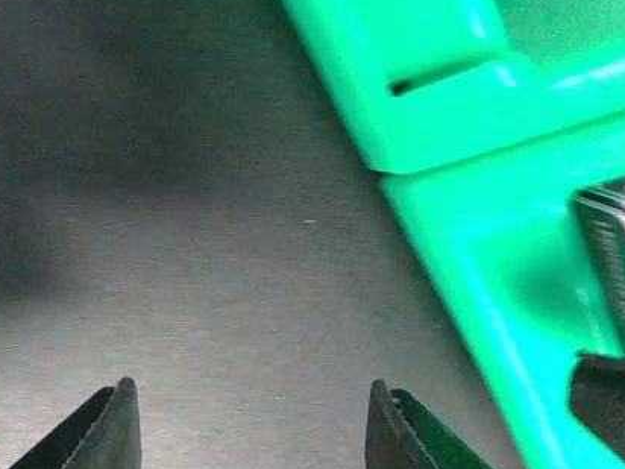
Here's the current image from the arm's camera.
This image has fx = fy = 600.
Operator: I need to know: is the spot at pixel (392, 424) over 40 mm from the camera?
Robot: yep
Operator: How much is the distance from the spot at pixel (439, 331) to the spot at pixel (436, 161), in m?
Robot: Approximately 0.079 m.
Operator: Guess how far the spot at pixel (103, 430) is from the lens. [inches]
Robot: 2.9 in, roughly.
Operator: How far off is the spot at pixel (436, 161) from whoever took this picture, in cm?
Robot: That's 10.7 cm.
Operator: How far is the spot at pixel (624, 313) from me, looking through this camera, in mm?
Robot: It's 124 mm away.
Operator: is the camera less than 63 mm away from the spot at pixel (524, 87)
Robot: nope
